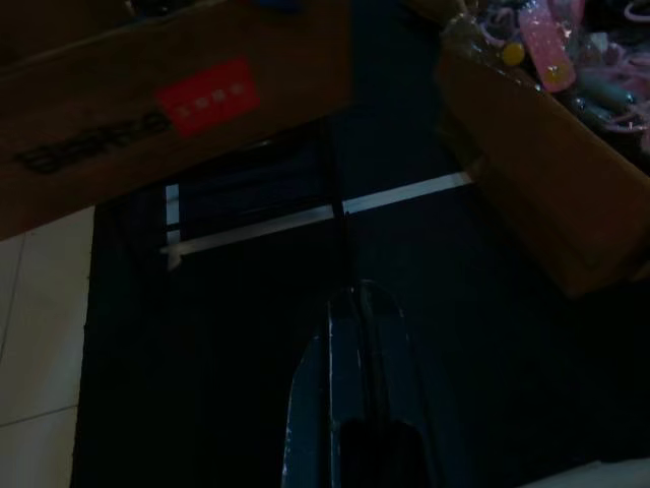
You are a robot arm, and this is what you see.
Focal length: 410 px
**Does point (x=633, y=146) or point (x=188, y=42) sit farther from the camera?**
Point (x=633, y=146)

**Is point (x=84, y=373) in front of point (x=421, y=15), as seen from the camera? Return a boolean.**
True

**Point (x=266, y=24) or point (x=430, y=197): which one is nearer the camera?**
Point (x=266, y=24)

**What's the camera's distance to point (x=33, y=86)? Roughly is fine.**
338 mm

**I need the actual distance from point (x=633, y=146) to point (x=421, y=15), not the on-screen one. Roughly is fine.**
799 mm

**Compute the norm of the vector from point (x=430, y=197) to point (x=33, y=86). Roughly is fine.**
715 mm

**What is the direct line distance between point (x=266, y=24) and point (x=84, y=373)? Roughly is fine.**
723 mm

